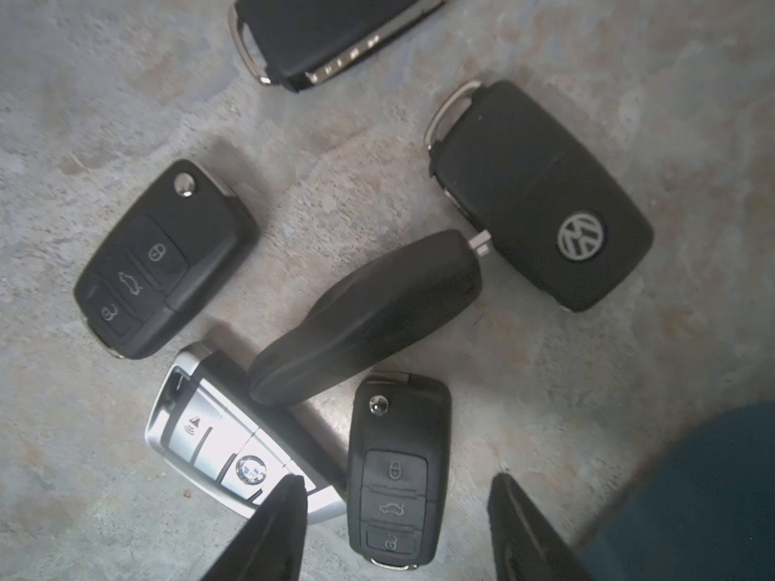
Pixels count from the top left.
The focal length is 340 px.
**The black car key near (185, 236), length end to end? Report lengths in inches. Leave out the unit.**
2.7

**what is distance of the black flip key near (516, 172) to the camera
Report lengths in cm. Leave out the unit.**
9.9

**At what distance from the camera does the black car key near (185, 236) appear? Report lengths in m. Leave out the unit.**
0.111

